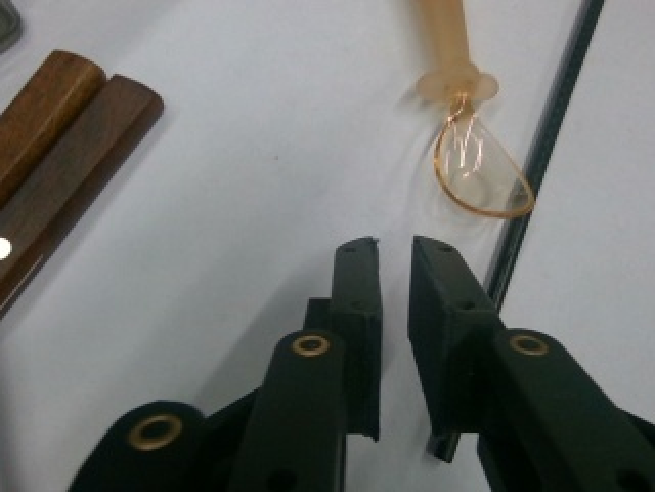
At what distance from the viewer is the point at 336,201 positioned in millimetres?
136

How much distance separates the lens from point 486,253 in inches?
5.16

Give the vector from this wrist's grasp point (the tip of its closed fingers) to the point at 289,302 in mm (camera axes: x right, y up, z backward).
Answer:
(-26, -8, -11)

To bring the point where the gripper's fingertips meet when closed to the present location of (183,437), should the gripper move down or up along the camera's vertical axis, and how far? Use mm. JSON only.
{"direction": "down", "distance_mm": 16}

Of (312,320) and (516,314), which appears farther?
(516,314)

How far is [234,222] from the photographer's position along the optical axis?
13.3 cm

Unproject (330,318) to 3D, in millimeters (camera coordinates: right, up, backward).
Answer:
(1, -13, -77)

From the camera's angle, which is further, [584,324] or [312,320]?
[584,324]

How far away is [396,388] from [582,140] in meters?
0.107

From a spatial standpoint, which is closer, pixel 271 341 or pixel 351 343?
pixel 351 343

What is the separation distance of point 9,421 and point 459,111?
0.501ft

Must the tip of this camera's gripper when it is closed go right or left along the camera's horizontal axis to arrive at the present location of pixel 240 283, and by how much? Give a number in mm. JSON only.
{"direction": "left", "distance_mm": 40}

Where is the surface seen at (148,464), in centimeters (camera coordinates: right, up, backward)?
(-2.1, -2.5, -5.2)

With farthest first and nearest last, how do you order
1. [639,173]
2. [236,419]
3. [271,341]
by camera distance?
[639,173] > [271,341] > [236,419]

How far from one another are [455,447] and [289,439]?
7.4cm

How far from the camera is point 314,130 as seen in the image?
146 mm

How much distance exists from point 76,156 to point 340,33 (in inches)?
3.85

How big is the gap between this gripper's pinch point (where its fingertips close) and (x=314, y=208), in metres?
0.035

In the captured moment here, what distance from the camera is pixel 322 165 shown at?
0.141m

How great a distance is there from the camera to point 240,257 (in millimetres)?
129

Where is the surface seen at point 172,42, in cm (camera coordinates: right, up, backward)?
(-5.4, 7.1, -15.8)

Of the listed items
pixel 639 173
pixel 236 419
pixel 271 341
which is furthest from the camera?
pixel 639 173

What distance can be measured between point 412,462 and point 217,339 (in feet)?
0.194

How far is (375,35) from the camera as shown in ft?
0.532

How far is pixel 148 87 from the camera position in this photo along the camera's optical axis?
0.456 ft

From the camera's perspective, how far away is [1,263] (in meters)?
0.115

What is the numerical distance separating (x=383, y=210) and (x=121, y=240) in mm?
77
